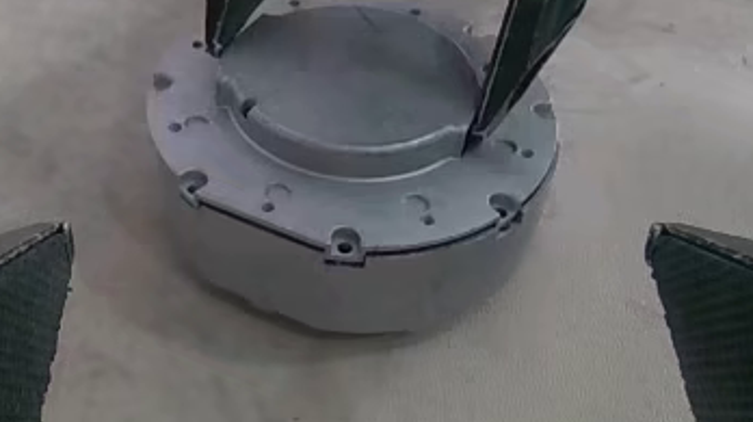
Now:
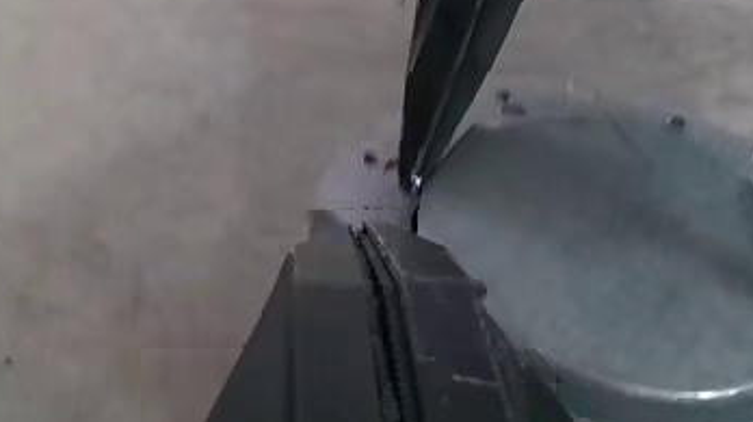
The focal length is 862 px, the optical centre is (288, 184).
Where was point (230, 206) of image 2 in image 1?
[117, 106]
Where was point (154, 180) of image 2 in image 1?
[61, 93]
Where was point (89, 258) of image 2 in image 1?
[13, 145]
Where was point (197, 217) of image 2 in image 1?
[93, 115]
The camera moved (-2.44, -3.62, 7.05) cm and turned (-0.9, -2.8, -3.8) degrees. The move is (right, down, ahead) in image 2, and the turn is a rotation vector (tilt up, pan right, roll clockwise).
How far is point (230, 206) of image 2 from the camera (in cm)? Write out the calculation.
Match in image 1: (117, 106)
Lens distortion: small
Without the rotation = (117, 106) rotated by (0.9, 2.8, 3.8) degrees = (166, 83)
Shift in y = 83 - 206 = -123 px
Pixels from centre = 83 - 184 = -101 px
Depth = (focal length × move down - pixels from centre × move ahead) / shift = (862 × (-3.62) - (-101) × 7.05) / (-123) = (-3120.44 - (-712.05)) / (-123) = -2408.39 / (-123) = 19.6 cm
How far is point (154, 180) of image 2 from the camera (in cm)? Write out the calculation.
Match in image 1: (61, 93)
Lens distortion: small
Without the rotation = (61, 93) rotated by (0.9, 2.8, 3.8) degrees = (112, 67)
Shift in y = 67 - 180 = -113 px
Pixels from centre = 67 - 184 = -117 px
Depth = (focal length × move down - pixels from centre × move ahead) / shift = (862 × (-3.62) - (-117) × 7.05) / (-113) = (-3120.44 - (-824.85)) / (-113) = -2295.59 / (-113) = 20.3 cm
